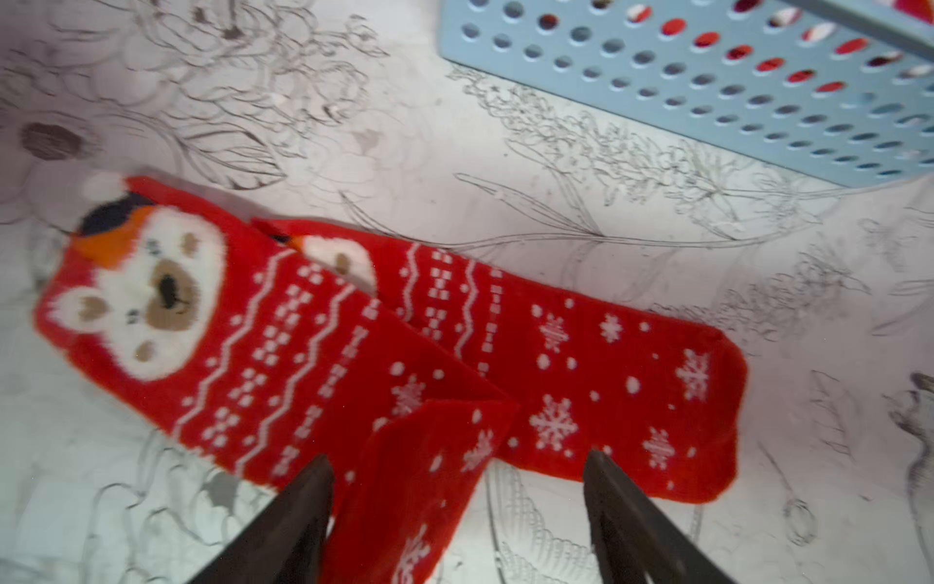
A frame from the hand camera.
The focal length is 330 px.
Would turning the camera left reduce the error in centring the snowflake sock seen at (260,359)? yes
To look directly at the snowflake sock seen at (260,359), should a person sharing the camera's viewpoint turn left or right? left
